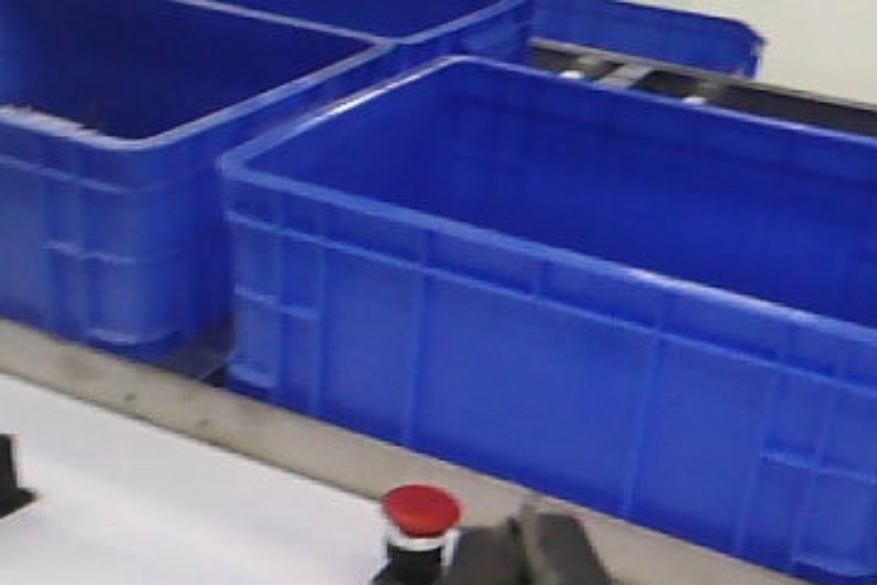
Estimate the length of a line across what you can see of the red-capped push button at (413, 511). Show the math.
Real size ≈ 3.5 cm
Opposite edges: (386, 511), (461, 511)
Apparent size = 461 − 386 = 75 px
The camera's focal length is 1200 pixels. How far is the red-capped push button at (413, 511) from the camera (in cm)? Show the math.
Distance from the camera = focal length × real size / apparent size = 1200 × 3.5 / 75 = 56.0 cm
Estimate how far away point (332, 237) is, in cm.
67.6
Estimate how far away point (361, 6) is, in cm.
132.3
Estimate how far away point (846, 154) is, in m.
0.85
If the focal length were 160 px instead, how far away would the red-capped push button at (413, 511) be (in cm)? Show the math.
Distance from the camera = focal length × real size / apparent size = 160 × 3.5 / 75 = 7.5 cm
